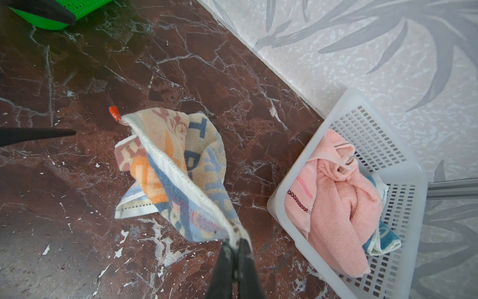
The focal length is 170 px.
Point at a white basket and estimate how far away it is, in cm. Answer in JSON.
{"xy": [386, 156], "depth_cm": 41.1}
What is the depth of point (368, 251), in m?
0.319
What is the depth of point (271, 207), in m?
0.299
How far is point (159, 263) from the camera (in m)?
0.256
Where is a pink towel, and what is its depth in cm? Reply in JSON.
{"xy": [344, 218], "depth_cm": 29.3}
